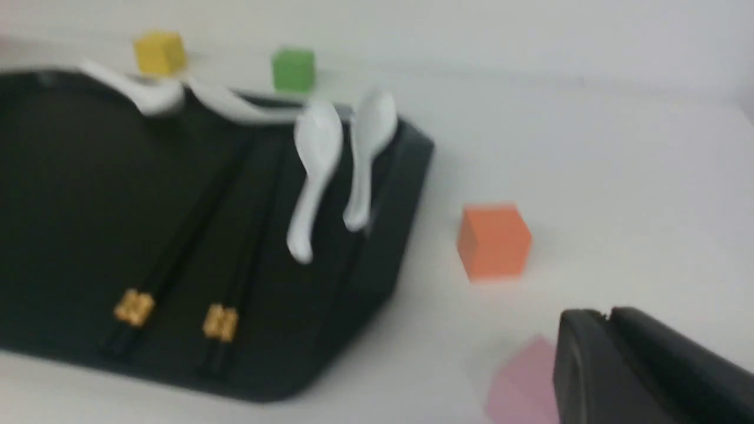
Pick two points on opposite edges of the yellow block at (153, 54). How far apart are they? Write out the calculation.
Physical span ≈ 4.8 cm
Edge pixels: (136, 59), (183, 48)
Span in pixels = √((183 − 136)² + (59 − 48)²) = 48 px
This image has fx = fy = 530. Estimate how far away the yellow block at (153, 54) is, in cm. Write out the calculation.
Depth = focal length × physical span ÷ span in pixels = 530 × 4.8 ÷ 48 = 53.0 cm
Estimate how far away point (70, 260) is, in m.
0.33
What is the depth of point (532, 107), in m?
0.55
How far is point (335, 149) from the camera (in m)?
0.42
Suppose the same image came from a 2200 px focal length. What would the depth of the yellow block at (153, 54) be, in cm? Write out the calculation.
Depth = focal length × physical span ÷ span in pixels = 2200 × 4.8 ÷ 48 = 220.0 cm
